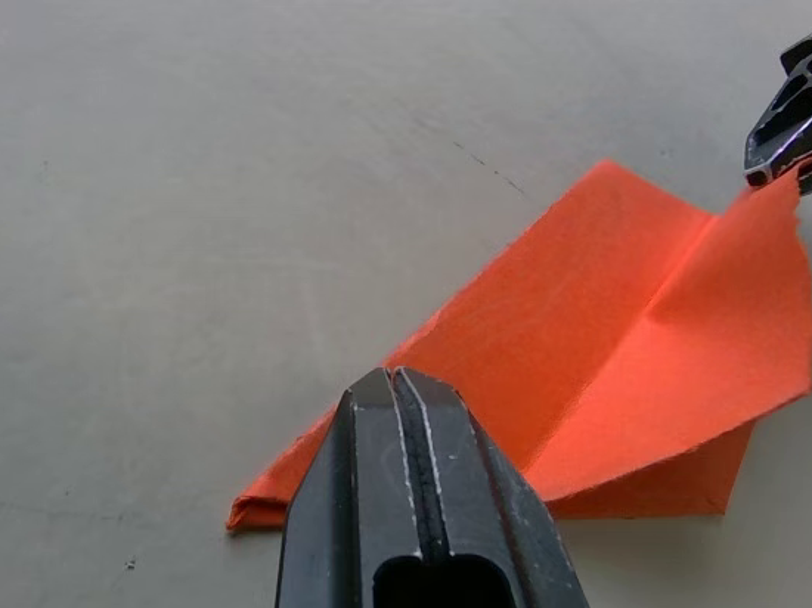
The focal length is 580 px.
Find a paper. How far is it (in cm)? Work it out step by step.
Position in the image: (620, 347)
Endpoints: (538, 223), (759, 416)
Size in the image = √((759 − 538)² + (416 − 223)²) = 293 px
Actual size ≈ 6.6 cm
Depth = focal length × actual size ÷ size in the image = 580 × 6.6 ÷ 293 = 13.1 cm
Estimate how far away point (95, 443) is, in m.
0.08
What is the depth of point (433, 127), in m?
0.14
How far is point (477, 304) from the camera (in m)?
0.13
